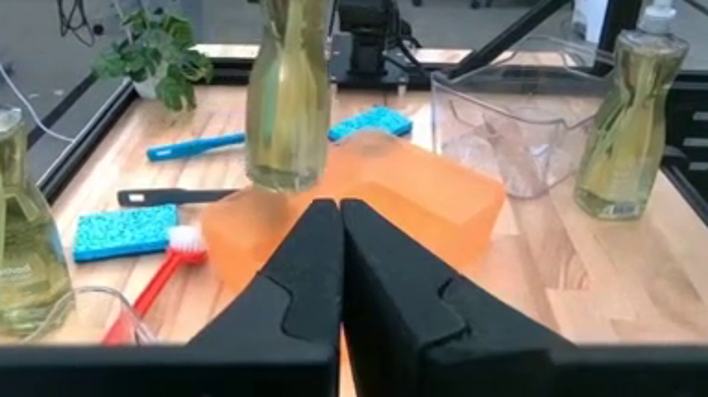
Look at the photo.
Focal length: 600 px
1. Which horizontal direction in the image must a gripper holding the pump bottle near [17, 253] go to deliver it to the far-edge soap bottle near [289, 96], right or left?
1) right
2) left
1) right
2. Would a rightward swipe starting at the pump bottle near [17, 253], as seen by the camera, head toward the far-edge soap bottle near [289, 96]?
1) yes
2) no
1) yes
